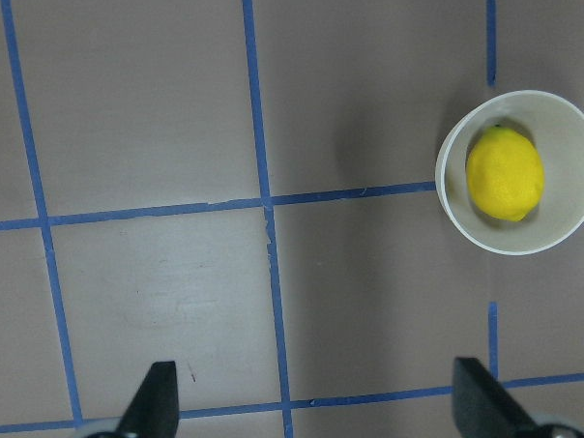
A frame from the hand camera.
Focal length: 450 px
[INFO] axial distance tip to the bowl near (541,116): 28.1 cm.
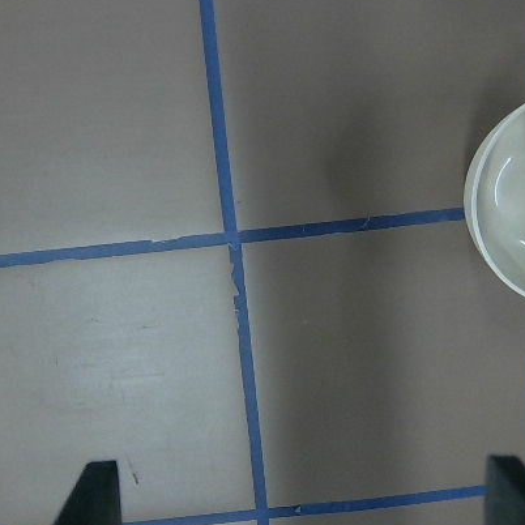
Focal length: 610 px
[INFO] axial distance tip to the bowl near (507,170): 31.2 cm.
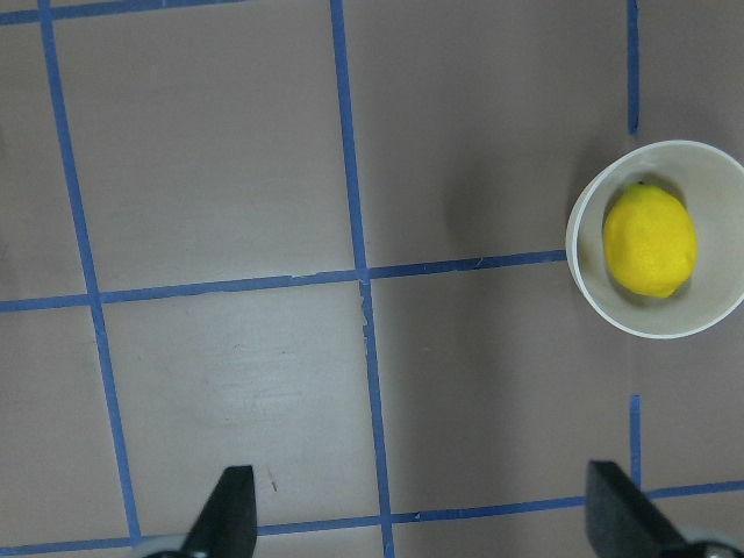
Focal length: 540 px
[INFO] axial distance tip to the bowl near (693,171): 28.1 cm.
